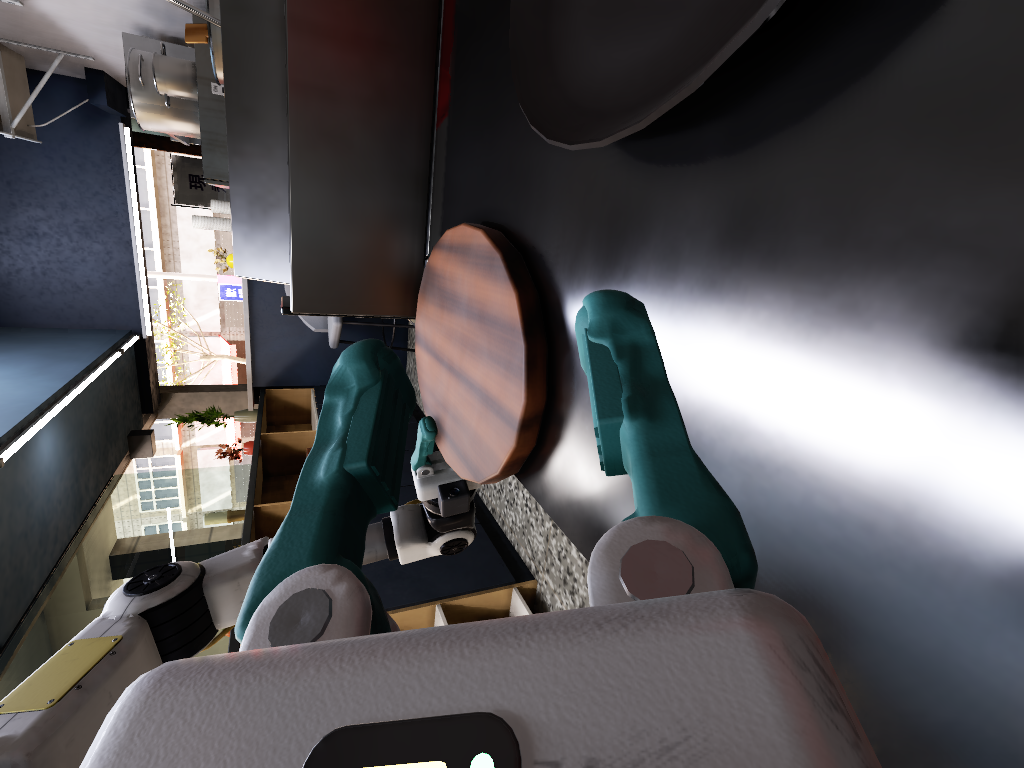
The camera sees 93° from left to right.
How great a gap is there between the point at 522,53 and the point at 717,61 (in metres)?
0.172

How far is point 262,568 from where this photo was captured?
0.080 metres

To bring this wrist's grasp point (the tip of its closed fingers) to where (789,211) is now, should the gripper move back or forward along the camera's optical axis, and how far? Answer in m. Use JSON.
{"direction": "forward", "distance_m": 0.040}

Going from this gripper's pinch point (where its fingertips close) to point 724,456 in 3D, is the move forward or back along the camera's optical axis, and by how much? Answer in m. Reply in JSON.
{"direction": "forward", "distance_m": 0.066}

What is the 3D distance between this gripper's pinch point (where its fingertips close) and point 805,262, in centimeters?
11.2

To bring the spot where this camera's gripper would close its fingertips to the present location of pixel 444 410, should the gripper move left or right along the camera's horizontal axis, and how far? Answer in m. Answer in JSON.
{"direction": "left", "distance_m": 0.059}

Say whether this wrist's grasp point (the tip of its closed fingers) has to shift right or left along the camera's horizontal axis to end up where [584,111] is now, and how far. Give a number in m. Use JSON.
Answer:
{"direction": "right", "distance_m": 0.042}

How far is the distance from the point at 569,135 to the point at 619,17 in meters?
0.053

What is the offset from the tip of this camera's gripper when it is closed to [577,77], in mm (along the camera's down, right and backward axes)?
(-153, 40, -130)

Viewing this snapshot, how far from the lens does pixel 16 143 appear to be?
2.854 metres

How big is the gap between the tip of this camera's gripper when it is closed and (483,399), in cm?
24.6

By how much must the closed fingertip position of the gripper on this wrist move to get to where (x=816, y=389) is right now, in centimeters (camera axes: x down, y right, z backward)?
(0.9, 10.3, -3.3)

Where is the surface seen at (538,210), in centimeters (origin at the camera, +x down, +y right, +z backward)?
(-11.6, 1.8, -32.3)

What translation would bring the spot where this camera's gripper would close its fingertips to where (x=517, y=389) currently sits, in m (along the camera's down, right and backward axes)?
(0.011, 0.009, -0.189)

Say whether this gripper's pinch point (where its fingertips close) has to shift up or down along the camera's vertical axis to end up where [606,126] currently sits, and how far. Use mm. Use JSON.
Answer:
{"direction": "up", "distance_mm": 109}

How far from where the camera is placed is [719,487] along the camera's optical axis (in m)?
0.072

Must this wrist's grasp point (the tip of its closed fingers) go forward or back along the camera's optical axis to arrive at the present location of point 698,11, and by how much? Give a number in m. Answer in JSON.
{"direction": "forward", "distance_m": 0.057}

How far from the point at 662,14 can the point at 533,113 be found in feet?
0.289

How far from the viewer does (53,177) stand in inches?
116.70

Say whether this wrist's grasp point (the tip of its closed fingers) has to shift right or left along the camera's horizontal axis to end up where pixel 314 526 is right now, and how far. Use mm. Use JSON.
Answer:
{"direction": "left", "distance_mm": 29}
